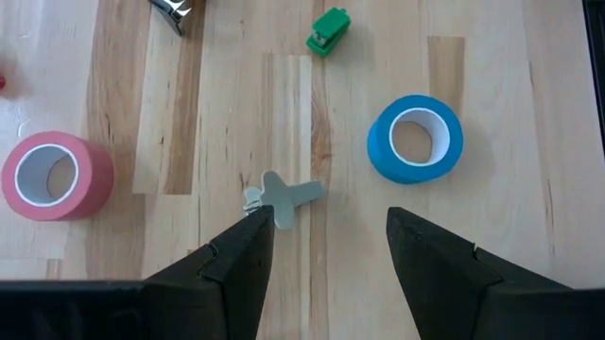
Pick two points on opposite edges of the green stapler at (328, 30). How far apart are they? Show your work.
Real span: about 2.2 cm
Endpoints: (316, 20), (339, 38)
Apparent span = sqrt((339 - 316)^2 + (38 - 20)^2) = 29 px
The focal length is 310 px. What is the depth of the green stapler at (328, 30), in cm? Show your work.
Depth = focal length * real span / apparent span = 310 * 2.2 / 29 = 23.5 cm
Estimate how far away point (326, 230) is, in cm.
22.6
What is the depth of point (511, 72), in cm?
24.7
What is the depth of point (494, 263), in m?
0.066
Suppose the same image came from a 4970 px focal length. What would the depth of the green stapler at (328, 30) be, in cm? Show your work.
Depth = focal length * real span / apparent span = 4970 * 2.2 / 29 = 377.0 cm
